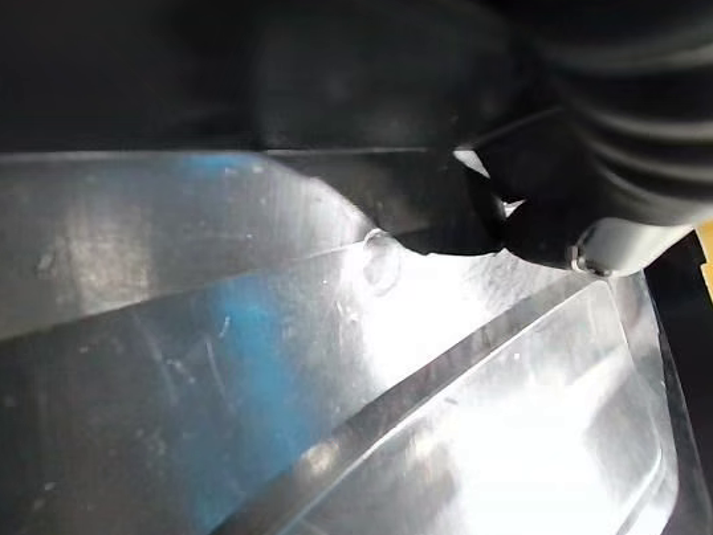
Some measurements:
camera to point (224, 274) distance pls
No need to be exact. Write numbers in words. sixty-five millimetres
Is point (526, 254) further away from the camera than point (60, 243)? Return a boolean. true
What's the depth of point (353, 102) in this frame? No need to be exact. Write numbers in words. sixty-one millimetres
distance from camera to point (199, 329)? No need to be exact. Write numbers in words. sixty-two millimetres
